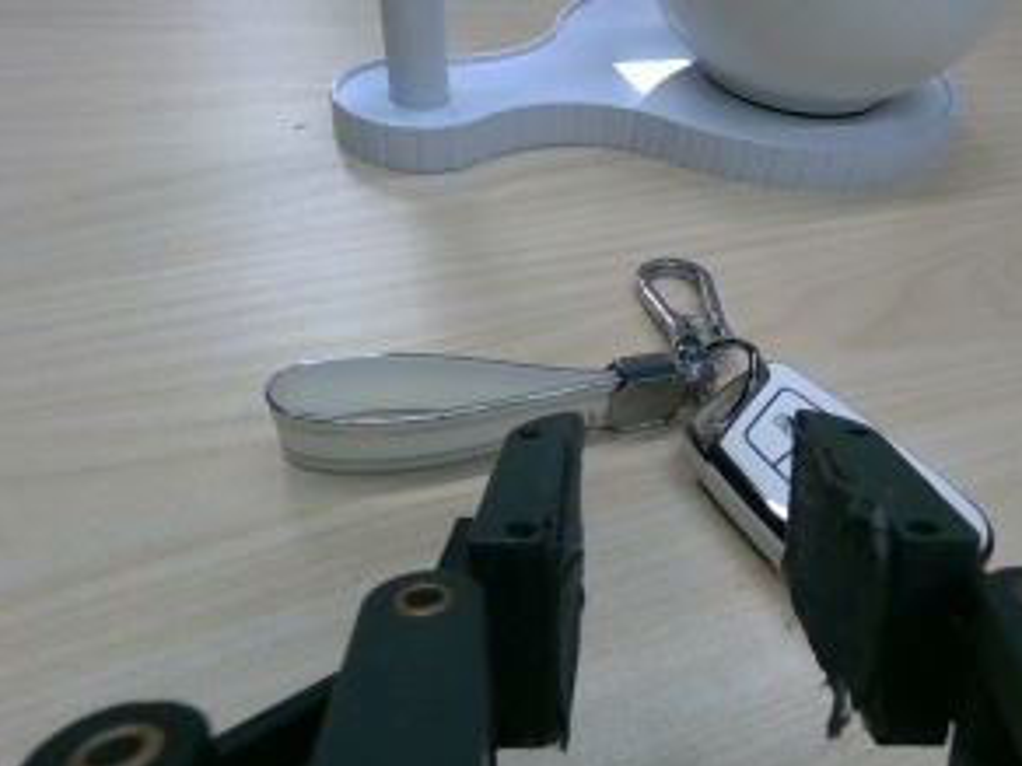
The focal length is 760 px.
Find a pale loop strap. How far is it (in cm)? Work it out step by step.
Position in the image: (376, 410)
Endpoints: (274, 412), (610, 412)
Size in pixels = 610 - 274 = 336 px
Actual size ~ 7.0 cm
Depth = focal length * actual size / size in pixels = 760 * 7.0 / 336 = 15.8 cm
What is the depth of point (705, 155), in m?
0.262
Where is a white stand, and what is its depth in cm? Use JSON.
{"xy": [603, 85], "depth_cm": 27.1}
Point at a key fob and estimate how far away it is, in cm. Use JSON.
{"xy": [743, 421], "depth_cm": 16.4}
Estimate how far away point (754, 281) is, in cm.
22.7
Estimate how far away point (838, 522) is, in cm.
8.2
